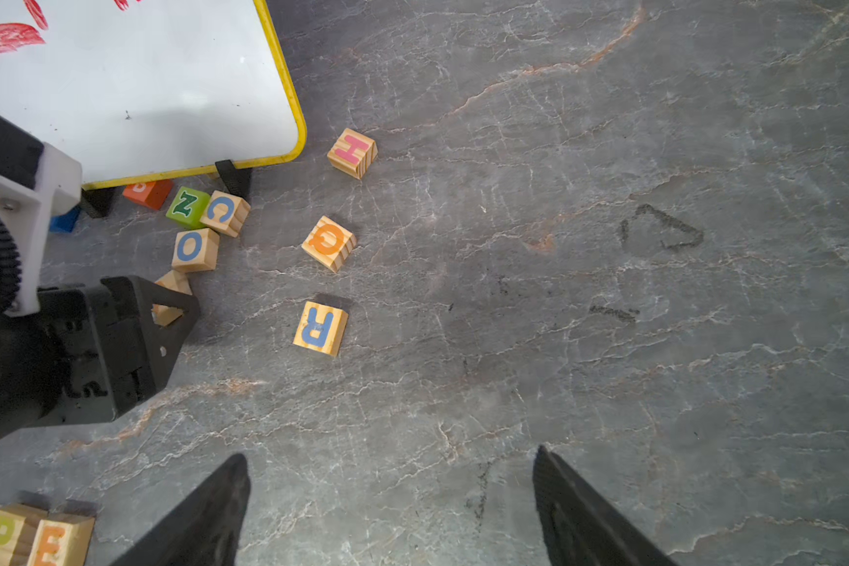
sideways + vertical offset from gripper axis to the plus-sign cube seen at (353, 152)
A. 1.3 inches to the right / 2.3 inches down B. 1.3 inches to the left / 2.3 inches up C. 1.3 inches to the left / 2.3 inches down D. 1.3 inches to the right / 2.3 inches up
B.
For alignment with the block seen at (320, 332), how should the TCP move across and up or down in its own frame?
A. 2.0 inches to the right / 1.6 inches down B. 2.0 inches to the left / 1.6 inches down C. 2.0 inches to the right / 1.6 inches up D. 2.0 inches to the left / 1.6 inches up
B.
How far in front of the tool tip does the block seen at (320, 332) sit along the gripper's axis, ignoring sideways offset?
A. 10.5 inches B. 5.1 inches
B.
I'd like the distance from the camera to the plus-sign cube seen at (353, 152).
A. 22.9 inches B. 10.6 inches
B.
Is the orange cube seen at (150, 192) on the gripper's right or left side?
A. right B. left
B.
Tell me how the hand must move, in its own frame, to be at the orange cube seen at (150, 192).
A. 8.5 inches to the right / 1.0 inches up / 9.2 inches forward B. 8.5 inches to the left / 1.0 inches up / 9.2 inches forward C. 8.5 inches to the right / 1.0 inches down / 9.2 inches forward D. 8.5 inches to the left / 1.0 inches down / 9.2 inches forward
B.
